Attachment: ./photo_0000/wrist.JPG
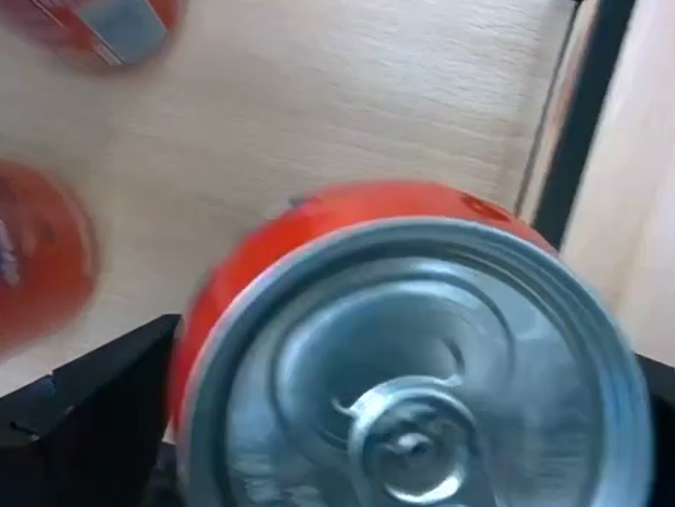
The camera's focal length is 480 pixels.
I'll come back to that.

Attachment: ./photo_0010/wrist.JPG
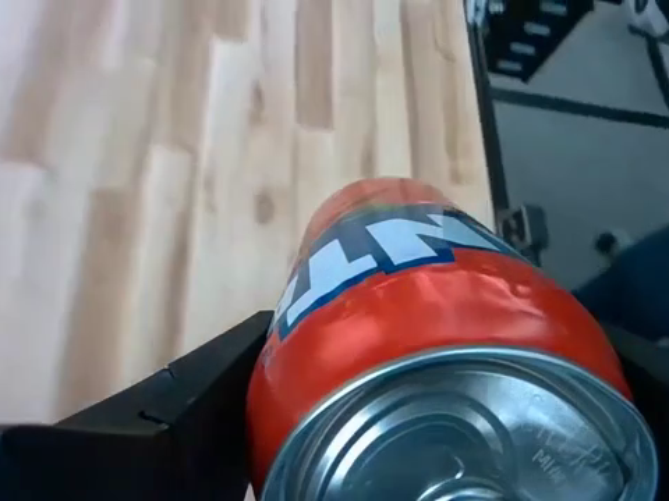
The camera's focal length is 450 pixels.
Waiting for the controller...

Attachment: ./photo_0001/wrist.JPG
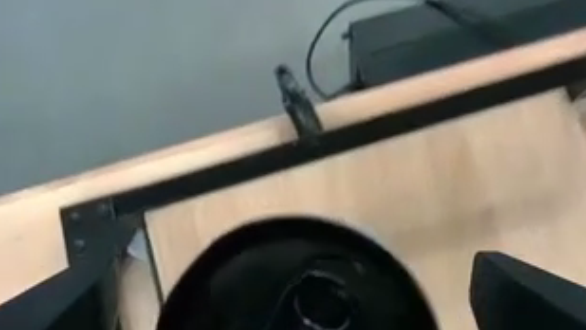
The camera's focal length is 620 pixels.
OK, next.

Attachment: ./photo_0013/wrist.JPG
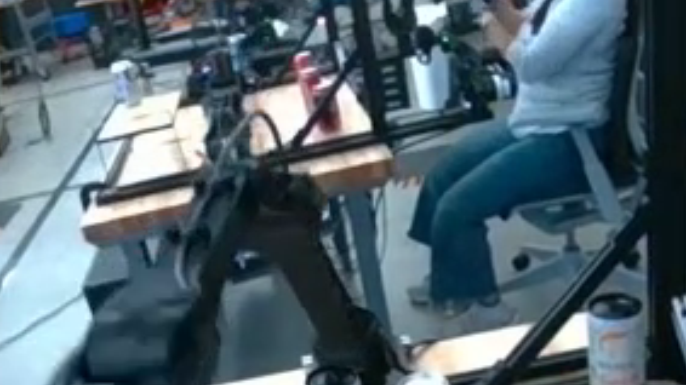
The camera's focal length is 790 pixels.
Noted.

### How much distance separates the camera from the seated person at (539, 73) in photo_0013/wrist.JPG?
2067 mm.

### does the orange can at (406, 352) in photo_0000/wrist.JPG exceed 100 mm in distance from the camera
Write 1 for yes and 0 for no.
0

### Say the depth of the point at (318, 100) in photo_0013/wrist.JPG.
2204 mm.

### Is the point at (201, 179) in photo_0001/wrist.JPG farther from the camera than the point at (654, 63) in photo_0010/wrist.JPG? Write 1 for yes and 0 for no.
0

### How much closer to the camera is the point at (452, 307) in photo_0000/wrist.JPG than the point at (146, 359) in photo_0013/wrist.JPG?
364 mm.

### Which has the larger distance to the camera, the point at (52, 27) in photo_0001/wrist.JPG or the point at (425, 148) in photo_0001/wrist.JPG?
The point at (52, 27) in photo_0001/wrist.JPG.

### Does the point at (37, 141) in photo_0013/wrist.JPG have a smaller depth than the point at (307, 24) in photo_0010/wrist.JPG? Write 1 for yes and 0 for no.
0

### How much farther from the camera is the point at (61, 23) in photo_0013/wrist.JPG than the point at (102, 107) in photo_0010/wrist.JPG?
5264 mm.

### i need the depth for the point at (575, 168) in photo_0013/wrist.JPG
2212 mm.

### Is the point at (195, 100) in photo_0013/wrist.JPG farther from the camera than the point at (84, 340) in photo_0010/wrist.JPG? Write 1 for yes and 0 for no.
1

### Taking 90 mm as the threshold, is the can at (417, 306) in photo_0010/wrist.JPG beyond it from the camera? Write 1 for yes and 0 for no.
0

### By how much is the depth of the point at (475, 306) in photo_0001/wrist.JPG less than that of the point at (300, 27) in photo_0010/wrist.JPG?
429 mm.

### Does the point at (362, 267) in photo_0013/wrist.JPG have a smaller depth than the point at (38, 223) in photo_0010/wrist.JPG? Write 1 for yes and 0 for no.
0

